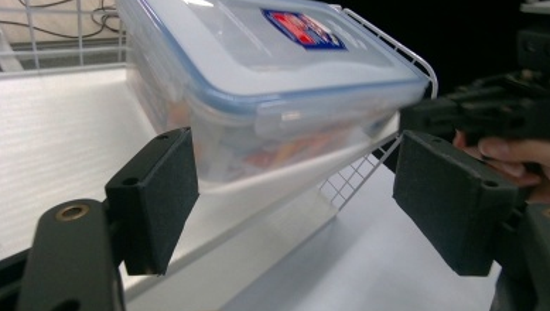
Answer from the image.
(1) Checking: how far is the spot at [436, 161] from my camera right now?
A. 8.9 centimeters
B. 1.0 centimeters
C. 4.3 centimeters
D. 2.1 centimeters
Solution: A
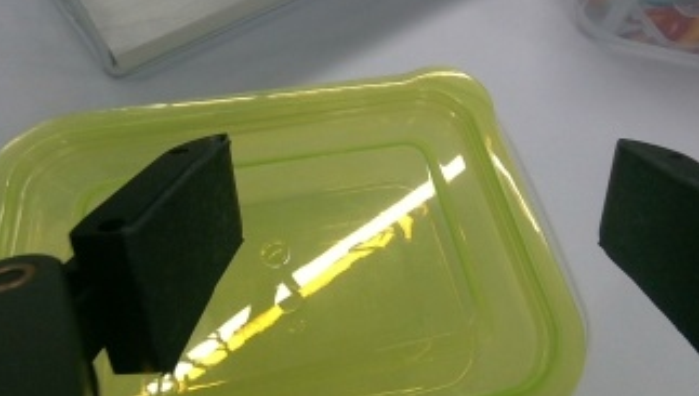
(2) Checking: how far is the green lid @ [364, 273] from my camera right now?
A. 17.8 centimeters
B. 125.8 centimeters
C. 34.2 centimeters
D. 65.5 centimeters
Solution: A
